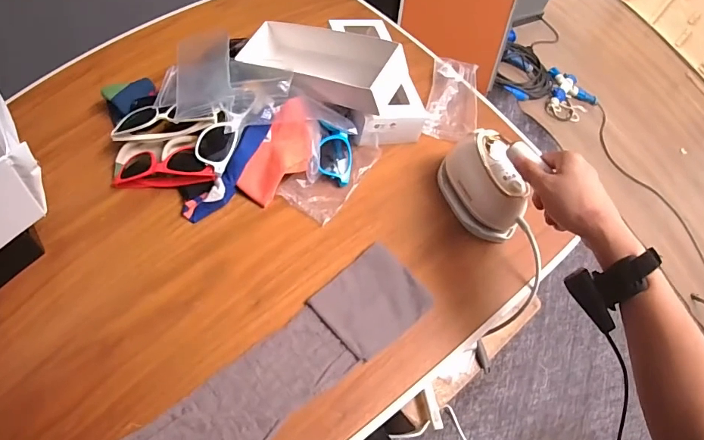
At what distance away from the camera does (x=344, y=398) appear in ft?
1.51

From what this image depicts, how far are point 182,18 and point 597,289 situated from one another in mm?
762

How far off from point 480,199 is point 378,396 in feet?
0.90

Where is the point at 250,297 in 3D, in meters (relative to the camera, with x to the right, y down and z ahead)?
(-0.112, 0.083, 0.501)

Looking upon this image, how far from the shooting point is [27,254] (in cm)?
47.5

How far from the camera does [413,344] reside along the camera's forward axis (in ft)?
1.66

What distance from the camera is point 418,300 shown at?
53.0 cm

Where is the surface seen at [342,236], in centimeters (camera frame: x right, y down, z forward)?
(-1.1, 2.0, 56.0)

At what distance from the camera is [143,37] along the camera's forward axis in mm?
702

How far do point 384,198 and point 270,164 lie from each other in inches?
5.88

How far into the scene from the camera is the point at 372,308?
0.52 metres

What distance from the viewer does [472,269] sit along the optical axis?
57.8 cm

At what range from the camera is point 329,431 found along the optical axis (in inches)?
17.30

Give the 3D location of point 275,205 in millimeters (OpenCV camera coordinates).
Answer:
(-93, -19, 566)

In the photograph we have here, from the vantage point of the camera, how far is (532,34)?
2.03 m

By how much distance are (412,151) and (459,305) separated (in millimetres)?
223
